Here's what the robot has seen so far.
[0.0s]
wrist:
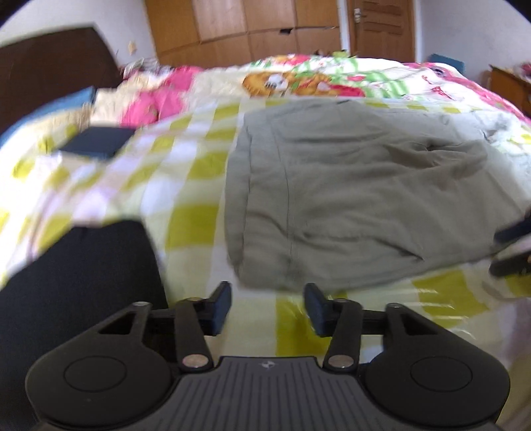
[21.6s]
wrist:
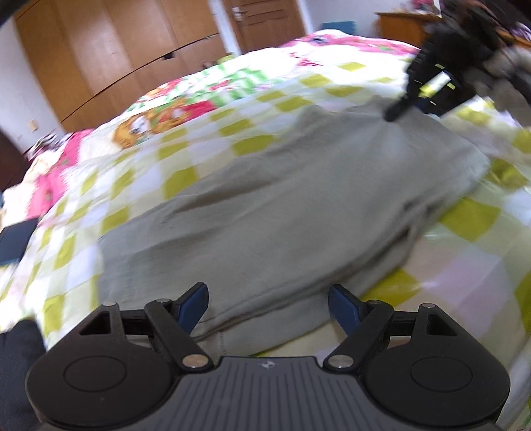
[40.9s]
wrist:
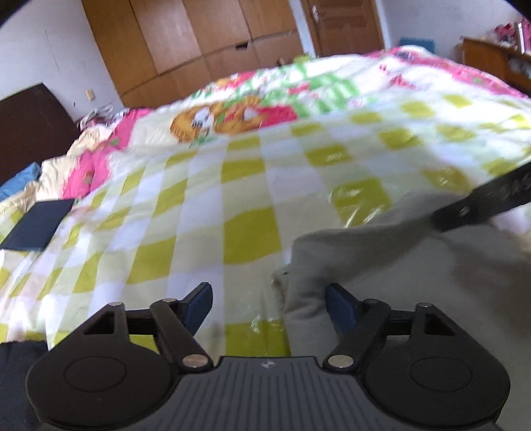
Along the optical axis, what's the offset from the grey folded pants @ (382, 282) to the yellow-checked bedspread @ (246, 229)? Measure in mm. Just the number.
83
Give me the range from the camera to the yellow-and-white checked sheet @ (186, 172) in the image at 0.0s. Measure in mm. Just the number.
308
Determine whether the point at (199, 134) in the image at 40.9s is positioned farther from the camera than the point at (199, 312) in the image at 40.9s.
yes
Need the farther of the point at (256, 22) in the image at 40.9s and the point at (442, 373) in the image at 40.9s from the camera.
point at (256, 22) in the image at 40.9s
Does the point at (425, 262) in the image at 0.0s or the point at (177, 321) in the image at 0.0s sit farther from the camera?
point at (425, 262) in the image at 0.0s
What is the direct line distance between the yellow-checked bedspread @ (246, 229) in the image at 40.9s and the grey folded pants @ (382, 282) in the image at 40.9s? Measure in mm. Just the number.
130
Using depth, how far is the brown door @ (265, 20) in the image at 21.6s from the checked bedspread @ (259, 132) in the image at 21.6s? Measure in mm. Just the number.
2754
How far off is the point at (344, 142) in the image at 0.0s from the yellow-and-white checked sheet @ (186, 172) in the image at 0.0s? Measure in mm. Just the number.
217
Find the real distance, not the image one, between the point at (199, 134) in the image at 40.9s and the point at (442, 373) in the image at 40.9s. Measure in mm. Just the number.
602
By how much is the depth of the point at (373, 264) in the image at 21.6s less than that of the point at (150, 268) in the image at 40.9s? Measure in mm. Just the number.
76
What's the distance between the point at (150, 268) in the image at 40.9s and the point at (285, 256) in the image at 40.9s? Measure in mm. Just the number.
136
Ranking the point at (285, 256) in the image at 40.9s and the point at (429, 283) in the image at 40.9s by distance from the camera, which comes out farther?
point at (285, 256) in the image at 40.9s
